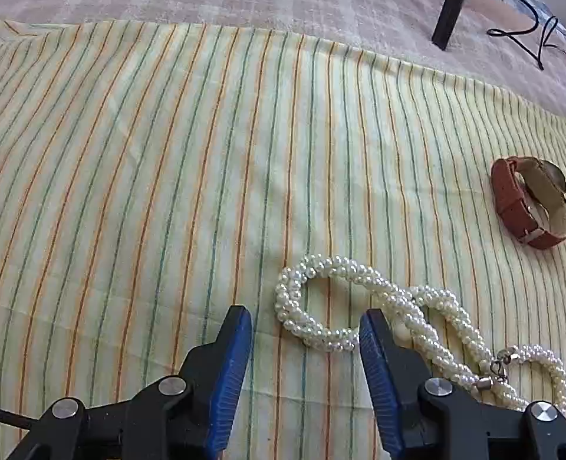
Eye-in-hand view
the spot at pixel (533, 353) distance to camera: 139 millimeters
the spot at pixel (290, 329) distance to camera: 127 millimeters
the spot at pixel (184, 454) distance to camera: 65 millimeters
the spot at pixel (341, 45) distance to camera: 199 millimeters
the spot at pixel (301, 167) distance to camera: 159 millimeters
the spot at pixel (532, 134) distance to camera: 225 millimeters
